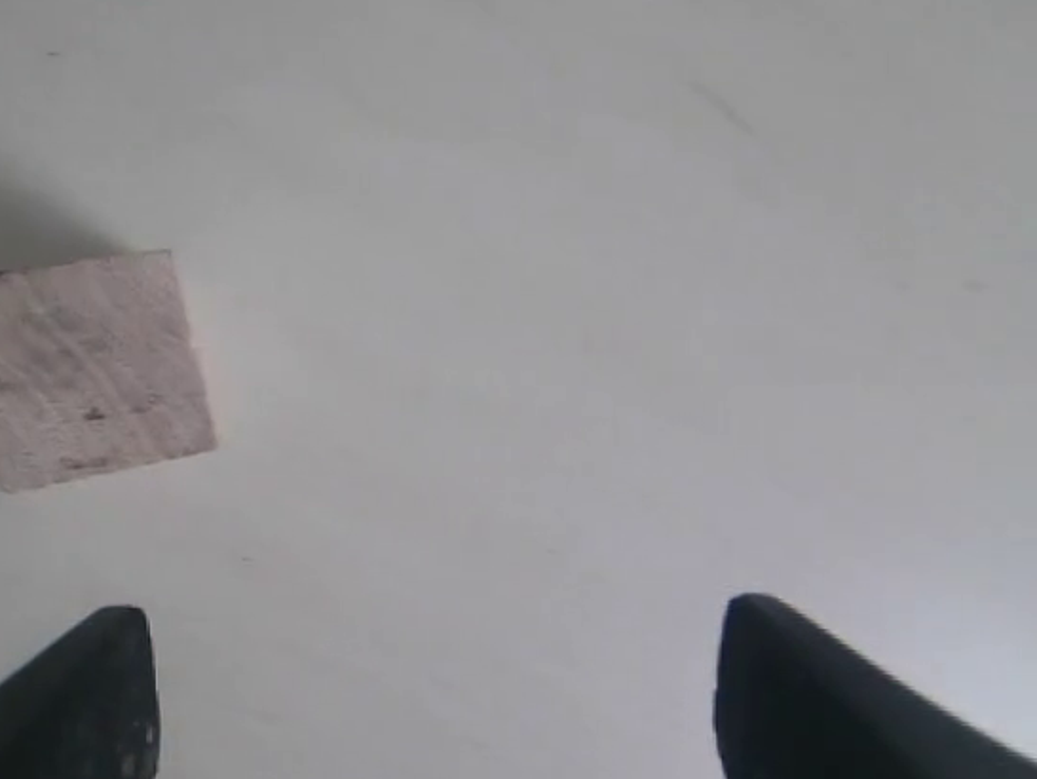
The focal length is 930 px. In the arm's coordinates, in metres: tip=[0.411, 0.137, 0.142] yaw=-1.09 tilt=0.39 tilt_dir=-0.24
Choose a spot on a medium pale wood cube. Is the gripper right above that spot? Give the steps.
Medium pale wood cube: at (84, 375)
Where the gripper would land: (278, 485)
Error right in the image ≈ -0.050 m
Error up in the image ≈ 0.034 m
Image right, in the arm's axes = (cos(yaw), sin(yaw)) = (cos(-1.09), sin(-1.09)) = (0.462, -0.887)
Image up, in the arm's axes = (-sin(yaw), cos(yaw)) = (0.887, 0.462)
Move = error right · image right + error up · image up = -0.050 · (0.462, -0.887) + 0.034 · (0.887, 0.462) = (0.007, 0.060) m
Goal = tip + move = (0.411, 0.137) + (0.007, 0.060) = (0.418, 0.197) m
Distance to move = √(0.007² + 0.060²) = 0.060 m
Lined up (within 0.02 m)? 0.060 ≥ 0.02, so no
